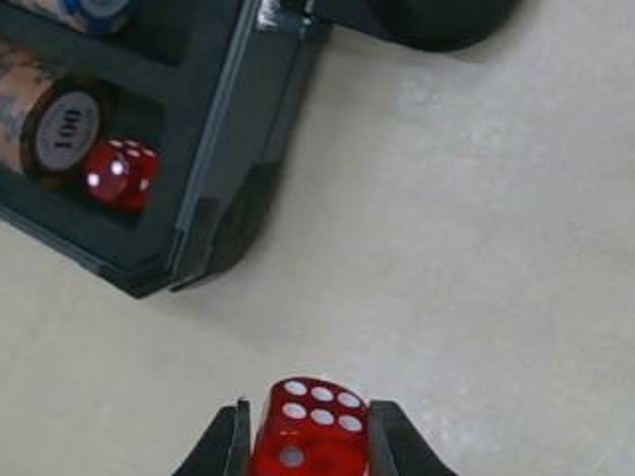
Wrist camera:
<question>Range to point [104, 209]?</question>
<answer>The camera is 274 mm from point [104, 209].</answer>
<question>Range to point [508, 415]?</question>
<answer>The camera is 266 mm from point [508, 415].</answer>
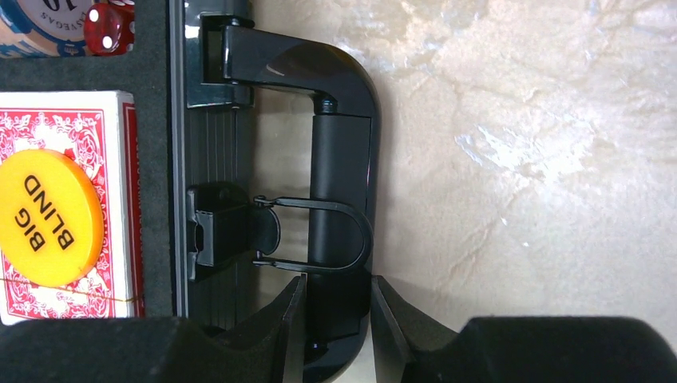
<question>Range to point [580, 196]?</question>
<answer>The camera is 129 mm from point [580, 196].</answer>
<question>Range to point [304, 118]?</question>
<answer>The camera is 155 mm from point [304, 118].</answer>
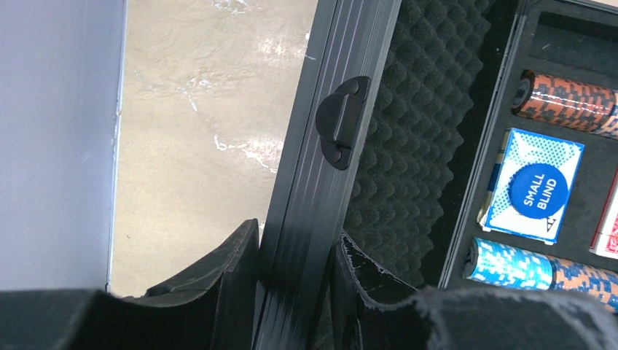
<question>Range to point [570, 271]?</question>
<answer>The camera is 279 mm from point [570, 271].</answer>
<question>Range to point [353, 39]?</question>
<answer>The camera is 114 mm from point [353, 39].</answer>
